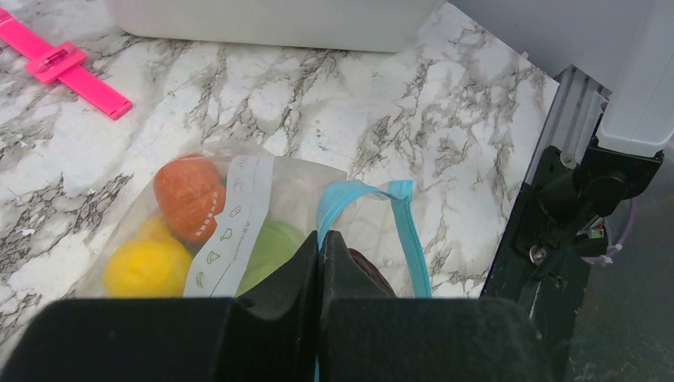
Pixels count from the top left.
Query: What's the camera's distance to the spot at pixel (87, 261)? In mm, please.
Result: 295 millimeters
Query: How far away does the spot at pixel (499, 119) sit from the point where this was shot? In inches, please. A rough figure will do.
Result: 20 inches
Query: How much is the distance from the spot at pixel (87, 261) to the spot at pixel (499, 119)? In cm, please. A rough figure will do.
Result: 54 centimeters
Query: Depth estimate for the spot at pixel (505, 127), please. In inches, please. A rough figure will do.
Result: 20 inches
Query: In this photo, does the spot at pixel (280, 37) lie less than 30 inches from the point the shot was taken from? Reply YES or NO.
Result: YES
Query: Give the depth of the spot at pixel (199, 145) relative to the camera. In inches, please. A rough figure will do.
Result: 14 inches
